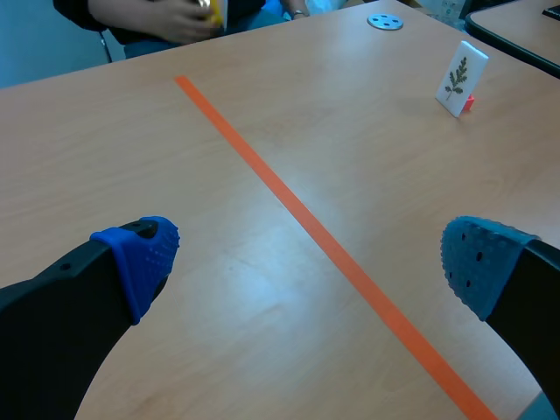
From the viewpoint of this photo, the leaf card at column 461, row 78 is forty-eight centimetres away.
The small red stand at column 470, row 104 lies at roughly fifty centimetres from the camera.
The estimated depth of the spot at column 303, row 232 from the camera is thirty-six centimetres.
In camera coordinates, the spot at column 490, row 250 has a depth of eight centimetres.
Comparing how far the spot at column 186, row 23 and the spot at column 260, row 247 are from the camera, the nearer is the spot at column 260, row 247.
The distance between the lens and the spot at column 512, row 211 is thirty-nine centimetres.
